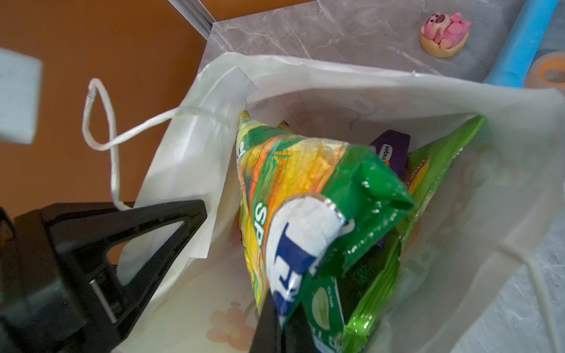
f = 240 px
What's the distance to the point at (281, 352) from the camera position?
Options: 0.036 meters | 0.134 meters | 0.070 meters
0.070 meters
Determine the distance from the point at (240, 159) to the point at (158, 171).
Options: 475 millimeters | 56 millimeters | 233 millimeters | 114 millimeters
56 millimeters
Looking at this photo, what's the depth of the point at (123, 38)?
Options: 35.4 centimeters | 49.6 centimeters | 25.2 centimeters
49.6 centimeters
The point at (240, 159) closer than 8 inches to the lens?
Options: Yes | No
Yes
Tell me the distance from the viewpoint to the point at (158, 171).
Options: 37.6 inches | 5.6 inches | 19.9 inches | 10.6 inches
5.6 inches
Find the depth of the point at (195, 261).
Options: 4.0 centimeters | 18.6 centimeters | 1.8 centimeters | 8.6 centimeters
18.6 centimeters
